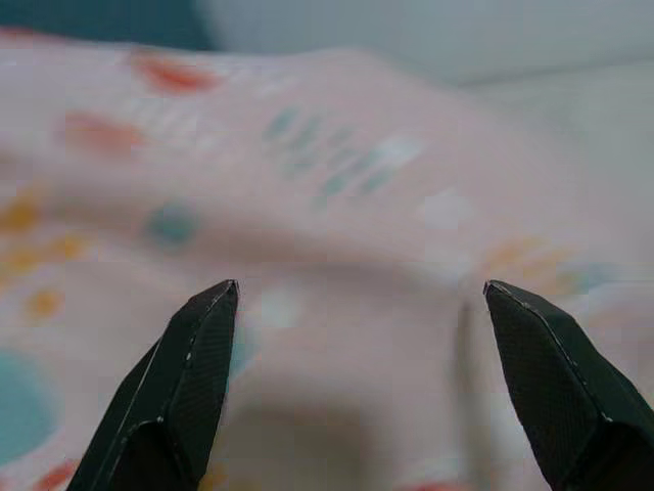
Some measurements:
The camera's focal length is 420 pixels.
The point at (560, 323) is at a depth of 9 cm.
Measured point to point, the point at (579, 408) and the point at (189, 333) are 7 cm apart.
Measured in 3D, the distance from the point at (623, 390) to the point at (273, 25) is 93 cm.
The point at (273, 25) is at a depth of 85 cm.
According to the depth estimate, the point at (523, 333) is 9 cm from the camera.
